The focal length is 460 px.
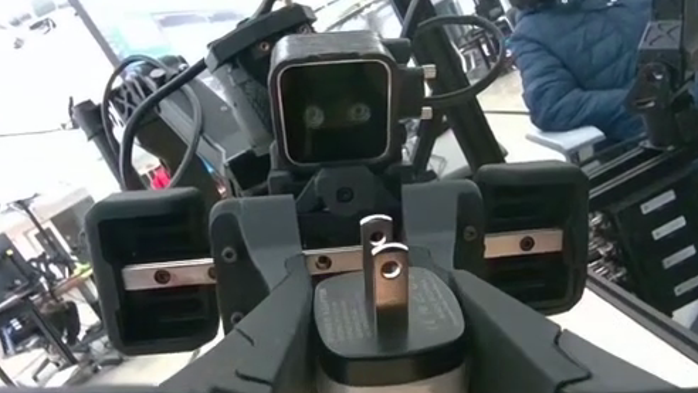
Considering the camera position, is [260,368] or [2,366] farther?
[2,366]

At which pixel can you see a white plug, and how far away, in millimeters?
(386, 321), 85 millimeters

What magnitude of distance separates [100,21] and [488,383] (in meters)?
0.916

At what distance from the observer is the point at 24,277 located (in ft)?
12.228

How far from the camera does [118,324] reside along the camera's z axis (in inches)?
6.72

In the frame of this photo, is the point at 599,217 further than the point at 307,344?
Yes

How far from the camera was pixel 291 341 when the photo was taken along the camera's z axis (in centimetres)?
7.0

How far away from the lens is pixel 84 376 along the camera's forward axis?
386.0 centimetres

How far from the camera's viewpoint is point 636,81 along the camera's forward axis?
58.9 centimetres

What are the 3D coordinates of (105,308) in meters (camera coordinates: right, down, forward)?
(-0.091, 0.042, 0.169)

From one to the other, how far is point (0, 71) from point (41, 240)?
1.454 m

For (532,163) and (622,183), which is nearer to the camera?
(532,163)

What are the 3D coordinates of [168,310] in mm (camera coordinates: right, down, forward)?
(-72, 45, 181)

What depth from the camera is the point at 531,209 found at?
0.588 feet

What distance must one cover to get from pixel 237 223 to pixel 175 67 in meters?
0.309

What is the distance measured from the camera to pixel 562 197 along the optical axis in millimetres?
176

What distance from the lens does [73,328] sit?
4.167 m

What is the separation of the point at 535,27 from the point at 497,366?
4.196 feet
